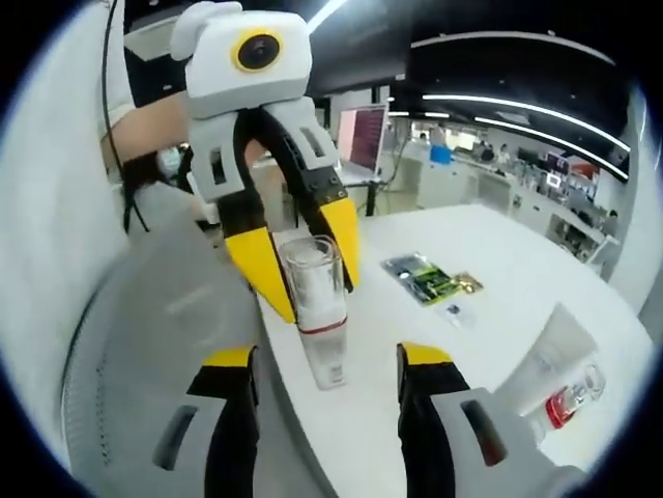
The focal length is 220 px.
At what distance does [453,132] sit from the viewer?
151.70 inches

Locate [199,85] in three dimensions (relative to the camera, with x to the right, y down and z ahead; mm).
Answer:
(-69, -88, 77)

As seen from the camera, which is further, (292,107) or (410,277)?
(410,277)

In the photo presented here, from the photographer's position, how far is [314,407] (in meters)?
0.213

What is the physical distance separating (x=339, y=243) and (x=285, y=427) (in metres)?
0.227

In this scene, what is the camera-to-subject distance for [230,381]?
69 mm

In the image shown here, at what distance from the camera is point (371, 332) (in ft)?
1.043

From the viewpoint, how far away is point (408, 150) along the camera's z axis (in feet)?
10.142

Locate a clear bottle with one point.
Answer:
(323, 348)

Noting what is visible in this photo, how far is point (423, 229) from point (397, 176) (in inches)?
122.78

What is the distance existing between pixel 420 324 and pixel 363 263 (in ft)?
0.664

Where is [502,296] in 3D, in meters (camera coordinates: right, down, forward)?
(0.391, 0.103, 0.367)

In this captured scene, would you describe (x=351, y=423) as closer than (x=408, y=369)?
No

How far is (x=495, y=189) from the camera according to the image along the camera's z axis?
1510 millimetres

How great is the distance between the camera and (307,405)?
0.705 feet

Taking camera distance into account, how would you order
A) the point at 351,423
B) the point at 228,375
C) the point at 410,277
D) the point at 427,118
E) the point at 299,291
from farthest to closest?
the point at 427,118 > the point at 410,277 > the point at 351,423 > the point at 299,291 > the point at 228,375

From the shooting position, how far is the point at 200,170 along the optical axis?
97mm

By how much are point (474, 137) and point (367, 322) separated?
521.2cm
